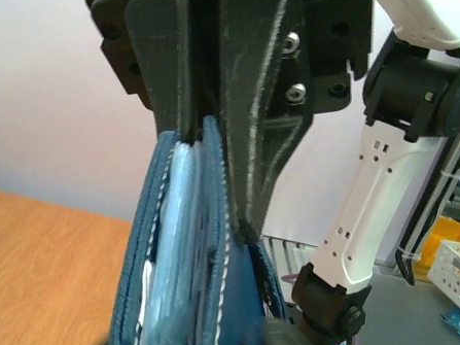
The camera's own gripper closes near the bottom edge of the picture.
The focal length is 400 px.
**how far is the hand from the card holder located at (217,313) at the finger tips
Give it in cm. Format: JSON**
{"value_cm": 2.3}

